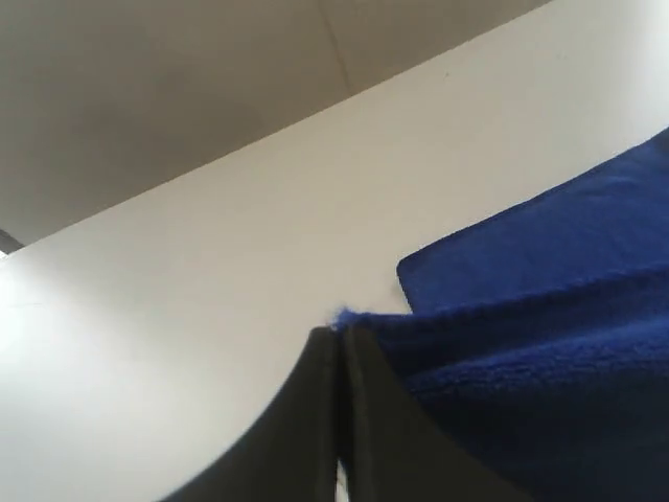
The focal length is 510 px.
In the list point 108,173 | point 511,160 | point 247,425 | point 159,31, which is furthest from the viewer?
point 108,173

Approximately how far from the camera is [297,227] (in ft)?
1.793

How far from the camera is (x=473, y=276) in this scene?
44.1 cm

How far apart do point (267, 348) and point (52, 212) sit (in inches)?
25.76

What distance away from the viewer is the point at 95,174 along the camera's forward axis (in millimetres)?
896

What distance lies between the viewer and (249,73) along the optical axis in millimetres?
836

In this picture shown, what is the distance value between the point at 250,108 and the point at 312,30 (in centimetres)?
16.4

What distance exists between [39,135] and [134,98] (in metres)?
0.158

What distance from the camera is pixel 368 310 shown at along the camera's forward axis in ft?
1.501

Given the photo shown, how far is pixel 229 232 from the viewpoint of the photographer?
1.877 ft

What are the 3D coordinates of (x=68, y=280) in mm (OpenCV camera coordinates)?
(-305, 61, 599)

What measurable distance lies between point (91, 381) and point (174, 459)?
0.437 ft

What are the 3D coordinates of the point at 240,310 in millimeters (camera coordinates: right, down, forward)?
(-89, 80, 500)

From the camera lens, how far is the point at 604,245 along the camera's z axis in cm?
42.3

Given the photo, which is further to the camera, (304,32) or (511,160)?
(304,32)

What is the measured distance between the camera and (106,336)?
530 mm

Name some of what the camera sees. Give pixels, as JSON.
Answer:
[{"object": "towel", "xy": [543, 356]}]

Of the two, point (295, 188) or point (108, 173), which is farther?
point (108, 173)
